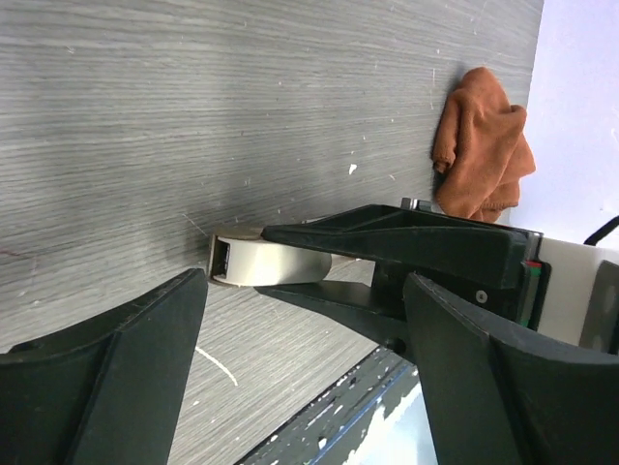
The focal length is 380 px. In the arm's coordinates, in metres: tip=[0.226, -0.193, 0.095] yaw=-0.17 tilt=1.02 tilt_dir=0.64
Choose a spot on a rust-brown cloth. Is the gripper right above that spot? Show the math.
Rust-brown cloth: at (482, 154)
Going straight down, the gripper lands at: (212, 249)
Gap right in the picture ≈ 0.329 m
Gap up in the picture ≈ 0.046 m
Picture right, in the arm's axes = (cos(yaw), sin(yaw)) = (cos(-0.17), sin(-0.17)) = (0.986, -0.169)
Picture up, in the arm's axes = (-sin(yaw), cos(yaw)) = (0.169, 0.986)
Move = gap right × picture right + gap up × picture up = 0.329 × (0.986, -0.169) + 0.046 × (0.169, 0.986) = (0.332, -0.010) m
Goal = tip + move = (0.226, -0.193) + (0.332, -0.010) = (0.558, -0.203) m
Distance to move = √(0.332² + (-0.010)²) = 0.332 m
Lined up (within 0.02 m)? 0.332 ≥ 0.02, so no
